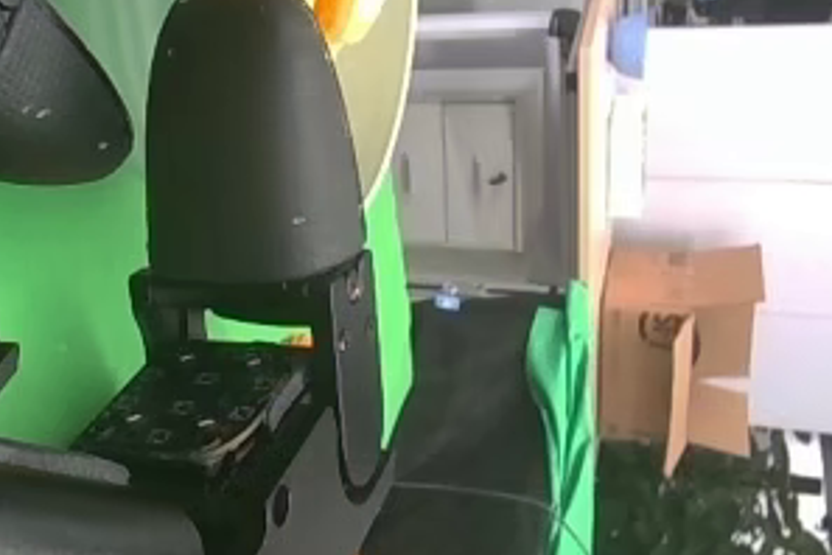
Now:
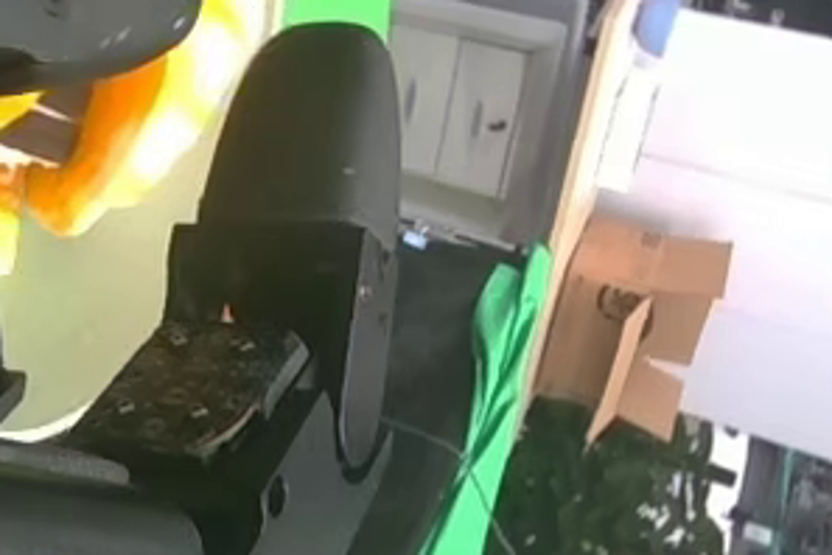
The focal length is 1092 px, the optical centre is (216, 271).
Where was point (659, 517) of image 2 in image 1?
[755, 540]
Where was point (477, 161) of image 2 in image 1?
[486, 217]
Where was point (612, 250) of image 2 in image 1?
[641, 277]
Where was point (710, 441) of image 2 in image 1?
[784, 452]
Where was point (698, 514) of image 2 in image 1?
[794, 529]
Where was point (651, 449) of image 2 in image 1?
[727, 473]
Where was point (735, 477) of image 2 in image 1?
[819, 484]
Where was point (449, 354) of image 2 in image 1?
[510, 408]
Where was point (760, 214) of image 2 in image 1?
[779, 210]
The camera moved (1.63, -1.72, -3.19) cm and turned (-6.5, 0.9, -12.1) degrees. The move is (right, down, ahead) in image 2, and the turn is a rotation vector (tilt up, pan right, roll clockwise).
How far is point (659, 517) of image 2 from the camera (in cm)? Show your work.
Same point in image 1: (755, 540)
Lens distortion: small
Corrected for the turn = (755, 540) rotated by (6.5, -0.9, 12.1) degrees = (667, 512)
Shift in x = 667 − 659 = 8 px, too small to triangulate
Depth by eye ≈ 466.2 cm
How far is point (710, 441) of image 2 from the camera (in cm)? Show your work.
Same point in image 1: (784, 452)
Lens distortion: small
Corrected for the turn = (784, 452) rotated by (6.5, -0.9, 12.1) degrees = (716, 436)
Shift in x = 716 − 710 = 6 px, too small to triangulate
Depth by eye ≈ 490.2 cm
